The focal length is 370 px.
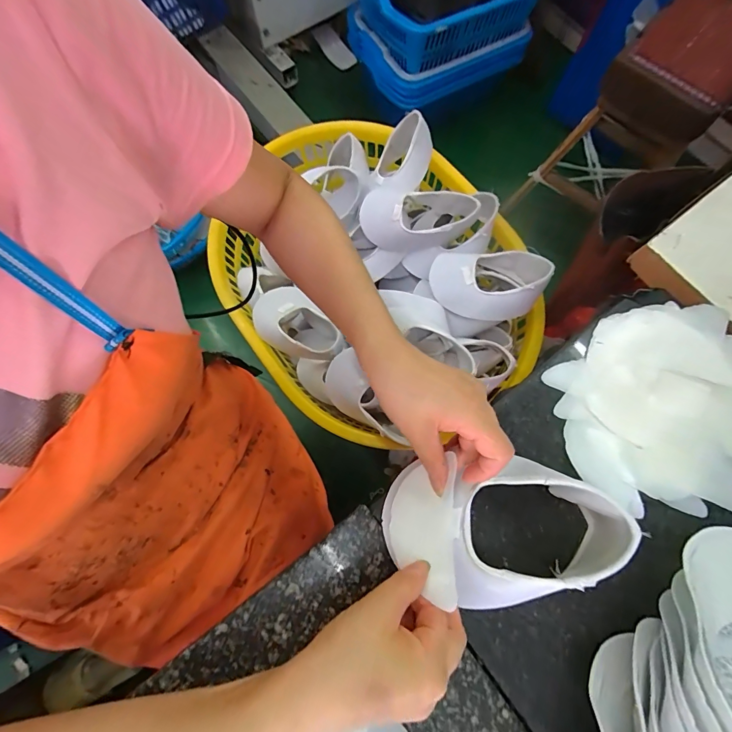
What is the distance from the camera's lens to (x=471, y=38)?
3.870 ft

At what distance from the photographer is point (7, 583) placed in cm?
33.7

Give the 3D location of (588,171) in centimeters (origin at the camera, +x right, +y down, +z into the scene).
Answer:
(66.2, -57.9, 111.1)

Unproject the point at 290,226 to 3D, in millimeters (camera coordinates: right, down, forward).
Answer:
(-70, -130, 347)

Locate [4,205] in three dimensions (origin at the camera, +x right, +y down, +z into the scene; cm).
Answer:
(-15.5, -6.9, 16.0)

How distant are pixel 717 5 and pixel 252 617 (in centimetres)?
132.9

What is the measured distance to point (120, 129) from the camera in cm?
19.5

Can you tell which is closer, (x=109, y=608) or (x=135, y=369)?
(x=135, y=369)

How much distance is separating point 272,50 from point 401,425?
62.35 inches

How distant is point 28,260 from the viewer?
0.558ft

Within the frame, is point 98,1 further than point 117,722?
No

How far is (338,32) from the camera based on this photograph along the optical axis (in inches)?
58.30

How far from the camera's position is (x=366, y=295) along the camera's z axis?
311 mm

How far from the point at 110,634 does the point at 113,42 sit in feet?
1.647

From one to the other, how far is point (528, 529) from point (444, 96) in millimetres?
1387

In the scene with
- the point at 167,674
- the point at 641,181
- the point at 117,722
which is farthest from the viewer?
the point at 641,181

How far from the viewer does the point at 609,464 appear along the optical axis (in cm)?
31.9

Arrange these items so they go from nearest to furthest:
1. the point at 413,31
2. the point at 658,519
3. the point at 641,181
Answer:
the point at 658,519
the point at 641,181
the point at 413,31

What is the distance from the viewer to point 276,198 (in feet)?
1.140

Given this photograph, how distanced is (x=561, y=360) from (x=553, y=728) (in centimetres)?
28.8

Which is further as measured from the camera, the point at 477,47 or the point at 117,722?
the point at 477,47

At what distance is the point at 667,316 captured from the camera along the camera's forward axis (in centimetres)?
36.3

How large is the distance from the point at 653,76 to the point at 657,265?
0.641 metres
